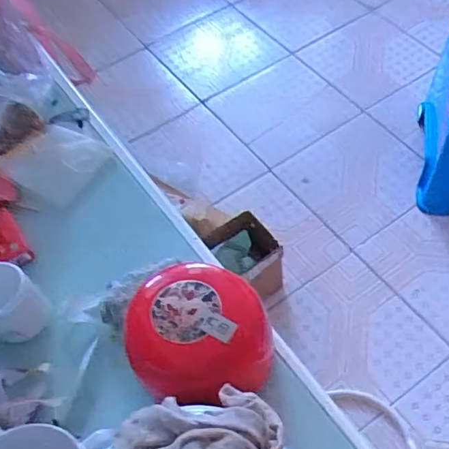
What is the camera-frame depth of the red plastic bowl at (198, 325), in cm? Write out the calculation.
Edges: (123, 336), (273, 336)
Actual span across the view ≈ 14.4 cm
Span in the image = 273 - 123 = 150 px
Focal length ≈ 520 px
Distance from the camera = focal length · actual span / span in the image = 520 · 14.4 / 150 = 49.9 cm
